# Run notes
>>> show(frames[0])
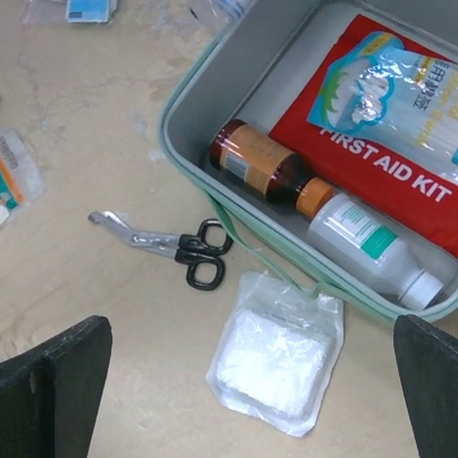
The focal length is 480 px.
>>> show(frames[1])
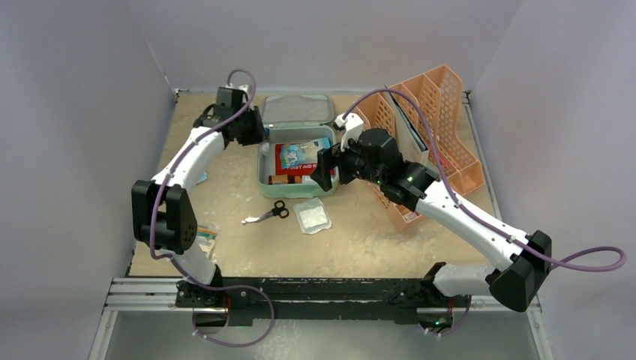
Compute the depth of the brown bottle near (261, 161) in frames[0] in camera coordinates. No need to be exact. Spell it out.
Thirty-seven centimetres
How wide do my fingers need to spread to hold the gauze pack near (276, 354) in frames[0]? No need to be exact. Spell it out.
Nine centimetres
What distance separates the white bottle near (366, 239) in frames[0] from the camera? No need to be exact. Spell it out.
Thirty-four centimetres
